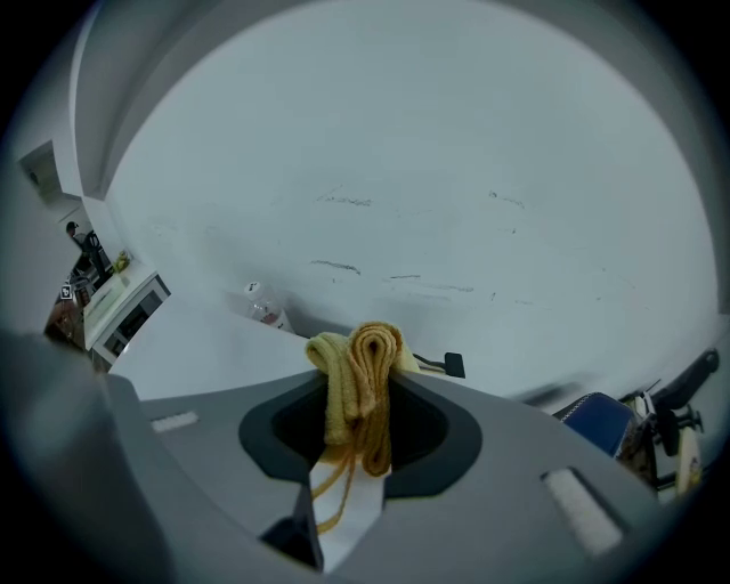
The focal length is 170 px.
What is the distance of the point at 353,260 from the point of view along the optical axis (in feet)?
0.789

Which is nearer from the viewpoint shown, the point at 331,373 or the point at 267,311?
the point at 331,373

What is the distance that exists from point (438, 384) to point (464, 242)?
16.8 centimetres

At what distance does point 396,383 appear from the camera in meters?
0.082

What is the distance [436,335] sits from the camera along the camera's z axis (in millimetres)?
294

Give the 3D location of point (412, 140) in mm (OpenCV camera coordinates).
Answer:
(47, -141, 133)

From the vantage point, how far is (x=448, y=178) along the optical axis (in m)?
0.146

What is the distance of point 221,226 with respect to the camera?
266 mm

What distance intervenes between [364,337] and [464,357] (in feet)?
1.070

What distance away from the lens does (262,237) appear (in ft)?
0.843

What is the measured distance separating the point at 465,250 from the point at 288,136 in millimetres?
250

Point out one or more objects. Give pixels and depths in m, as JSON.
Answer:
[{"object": "cloth", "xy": [361, 383], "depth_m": 0.083}]

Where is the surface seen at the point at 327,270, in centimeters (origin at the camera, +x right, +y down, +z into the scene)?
(-5.6, -2.6, 26.4)

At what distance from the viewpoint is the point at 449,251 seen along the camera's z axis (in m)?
0.195

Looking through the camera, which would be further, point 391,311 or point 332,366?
point 391,311

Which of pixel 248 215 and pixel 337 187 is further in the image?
pixel 248 215

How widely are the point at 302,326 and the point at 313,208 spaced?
0.930ft

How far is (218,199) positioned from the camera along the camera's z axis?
0.747 feet
